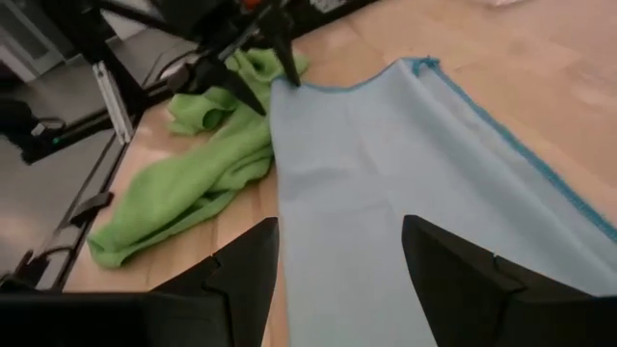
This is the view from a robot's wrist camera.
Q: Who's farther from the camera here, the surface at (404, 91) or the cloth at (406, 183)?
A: The surface at (404, 91)
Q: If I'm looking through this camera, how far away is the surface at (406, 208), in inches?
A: Approx. 9.3 inches
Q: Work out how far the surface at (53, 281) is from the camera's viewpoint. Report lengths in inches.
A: Approx. 13.1 inches
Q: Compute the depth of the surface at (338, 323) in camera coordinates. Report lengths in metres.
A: Approx. 0.196 metres
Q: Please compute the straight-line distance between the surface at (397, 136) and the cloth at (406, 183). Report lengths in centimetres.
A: Approx. 6.1 centimetres
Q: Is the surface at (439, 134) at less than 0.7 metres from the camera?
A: Yes
